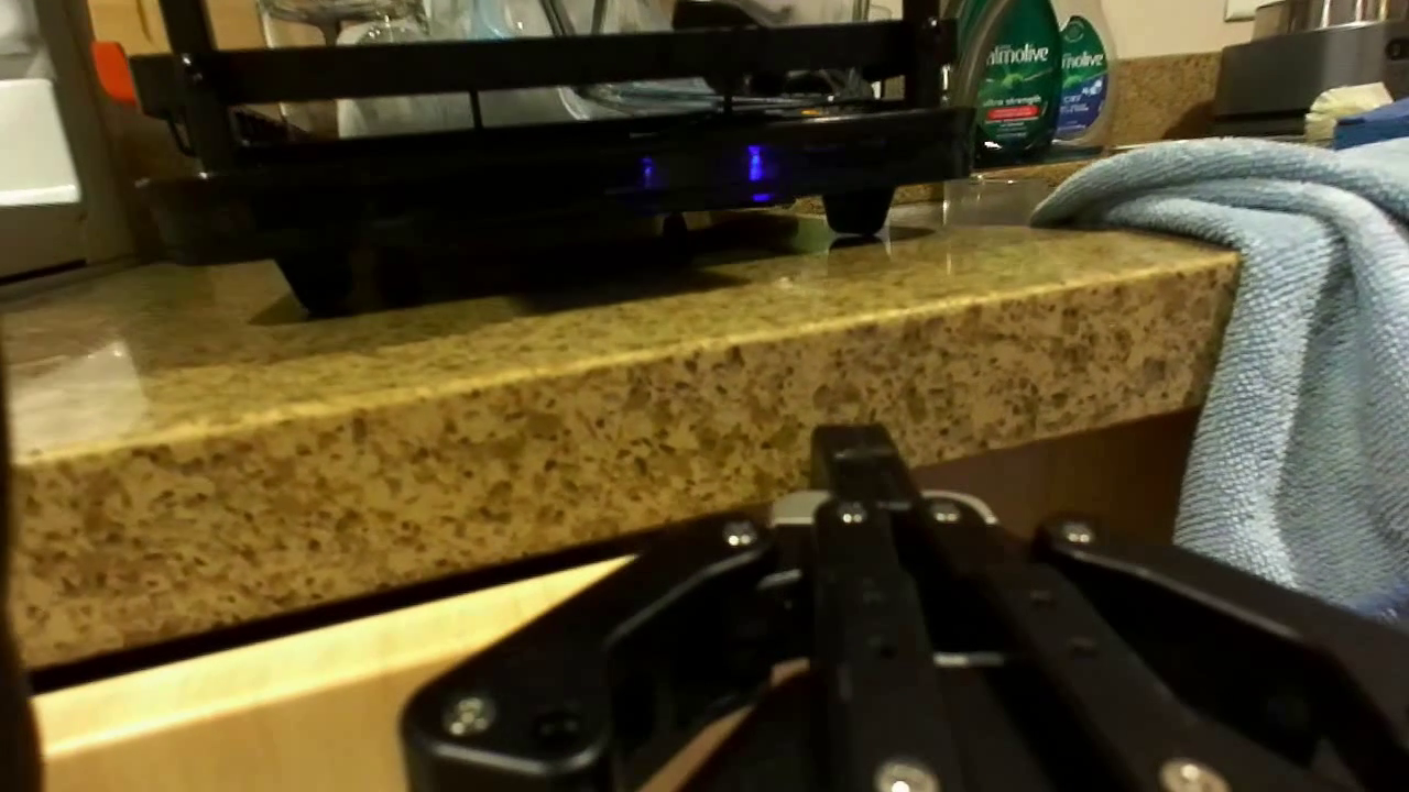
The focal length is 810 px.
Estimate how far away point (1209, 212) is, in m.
0.229
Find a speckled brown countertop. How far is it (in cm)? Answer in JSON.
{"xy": [495, 462], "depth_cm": 16.2}
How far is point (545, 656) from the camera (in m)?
0.094
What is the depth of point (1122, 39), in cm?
89.6
